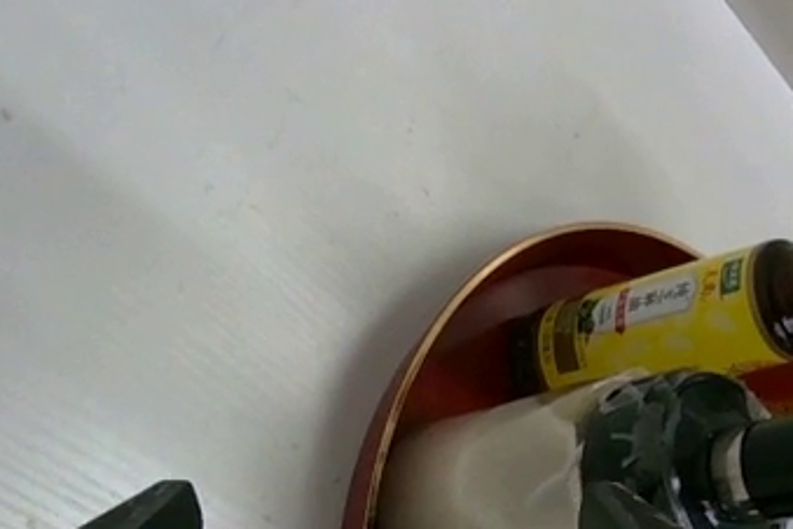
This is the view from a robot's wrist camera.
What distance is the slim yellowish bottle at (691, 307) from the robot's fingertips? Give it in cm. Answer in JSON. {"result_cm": 16.6}
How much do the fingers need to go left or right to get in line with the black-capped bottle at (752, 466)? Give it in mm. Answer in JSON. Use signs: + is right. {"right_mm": 82}
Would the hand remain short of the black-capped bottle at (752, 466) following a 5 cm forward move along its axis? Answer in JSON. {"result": false}
